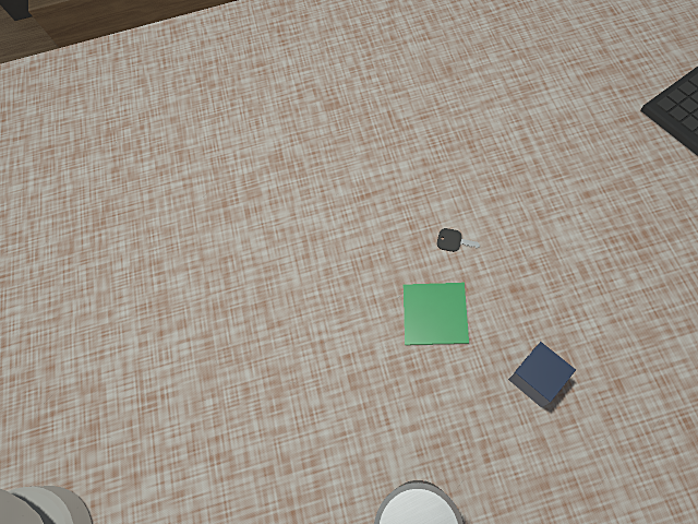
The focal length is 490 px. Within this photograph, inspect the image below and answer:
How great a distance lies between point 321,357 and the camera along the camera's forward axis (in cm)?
53.5

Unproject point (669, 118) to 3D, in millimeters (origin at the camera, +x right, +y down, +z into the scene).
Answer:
(389, -174, 577)

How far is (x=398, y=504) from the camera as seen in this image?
1.180 ft

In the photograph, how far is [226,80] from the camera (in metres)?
0.711

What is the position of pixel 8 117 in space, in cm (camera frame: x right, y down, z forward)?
(-48.6, -20.6, 73.5)

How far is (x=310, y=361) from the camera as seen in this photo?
535 mm

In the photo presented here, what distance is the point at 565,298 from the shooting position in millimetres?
523

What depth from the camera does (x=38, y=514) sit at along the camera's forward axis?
458 mm

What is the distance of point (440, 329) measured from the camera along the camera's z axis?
524mm

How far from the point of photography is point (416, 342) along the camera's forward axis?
52.2cm

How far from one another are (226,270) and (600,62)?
556mm

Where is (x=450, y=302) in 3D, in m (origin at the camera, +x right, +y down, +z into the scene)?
(0.112, 0.045, 0.534)

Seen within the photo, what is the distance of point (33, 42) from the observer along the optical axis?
2024 millimetres
